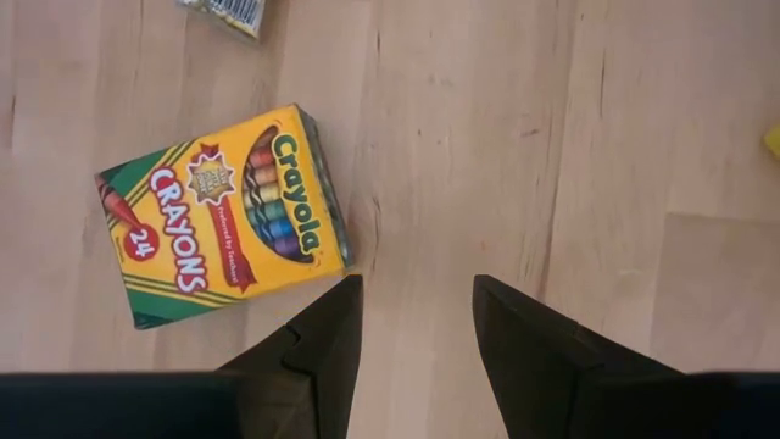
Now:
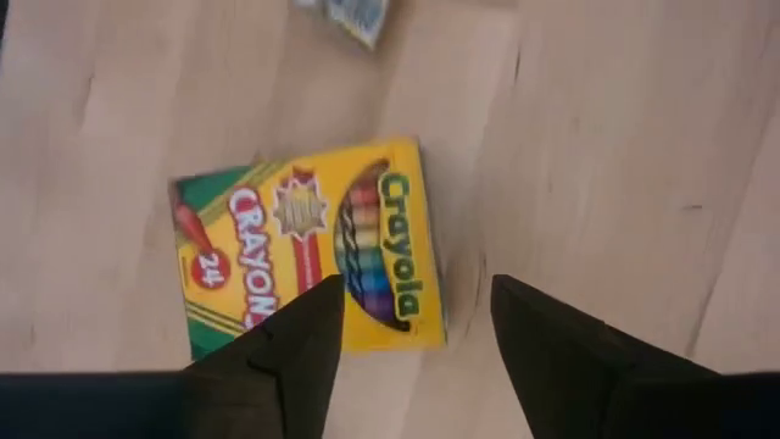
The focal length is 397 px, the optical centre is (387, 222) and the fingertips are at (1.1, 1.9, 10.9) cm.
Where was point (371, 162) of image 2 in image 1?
[263, 130]
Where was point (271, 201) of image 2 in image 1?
[185, 176]
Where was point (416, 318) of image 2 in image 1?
[317, 251]
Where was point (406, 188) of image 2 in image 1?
[294, 146]
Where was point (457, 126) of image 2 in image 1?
[338, 95]
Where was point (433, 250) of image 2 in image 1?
[324, 193]
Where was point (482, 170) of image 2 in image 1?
[365, 127]
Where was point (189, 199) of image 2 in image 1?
[115, 186]
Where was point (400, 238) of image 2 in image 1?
[296, 187]
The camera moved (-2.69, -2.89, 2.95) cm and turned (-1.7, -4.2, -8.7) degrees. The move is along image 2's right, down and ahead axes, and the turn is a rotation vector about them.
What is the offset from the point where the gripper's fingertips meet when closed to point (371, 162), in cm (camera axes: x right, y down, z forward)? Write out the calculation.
Same point in image 1: (263, 130)
Lens distortion: small
Corrected for the turn = (263, 130) rotated by (1.7, 4.2, 8.7) degrees = (309, 104)
Shift in x = 309 - 371 = -62 px
Pixels from centre = 309 - 387 = -78 px
Depth = (focal length · move right - pixels from centre · move ahead) / shift = (397 · (-2.69) - (-78) · 2.95) / (-62) = (-1067.93 - (-230.1)) / (-62) = -837.83 / (-62) = 13.5 cm
Right of the camera = (x - centre x) · depth / focal length = (371 - 387) · 13.5 / 397 = -0.5 cm
Down from the camera = (y - centre y) · depth / focal length = (162 - 222) · 13.5 / 397 = -2.0 cm
Offset = (right, down, depth) - fingertips = (-0.5, -2.0, 13.5) - (1.1, 1.9, 10.9) = (-1.6, -3.9, 2.6) cm
Between the fingers? no
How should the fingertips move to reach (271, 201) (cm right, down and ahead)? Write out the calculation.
Same point in image 1: (185, 176)
Lens distortion: small
Corrected for the turn = (185, 176) rotated by (1.7, 4.2, 8.7) degrees = (229, 139)
Shift in y = 139 - 201 = -62 px
Pixels from centre = 139 - 222 = -83 px
Depth = (focal length · move down - pixels from centre · move ahead) / shift = (397 · (-2.89) - (-83) · 2.95) / (-62) = (-1147.33 - (-244.85)) / (-62) = -902.48 / (-62) = 14.6 cm
Right of the camera = (x - centre x) · depth / focal length = (271 - 387) · 14.6 / 397 = -4.3 cm
Down from the camera = (y - centre y) · depth / focal length = (201 - 222) · 14.6 / 397 = -0.8 cm
Offset = (right, down, depth) - fingertips = (-4.3, -0.8, 14.6) - (1.1, 1.9, 10.9) = (-5.4, -2.7, 3.7) cm
Between the fingers? no
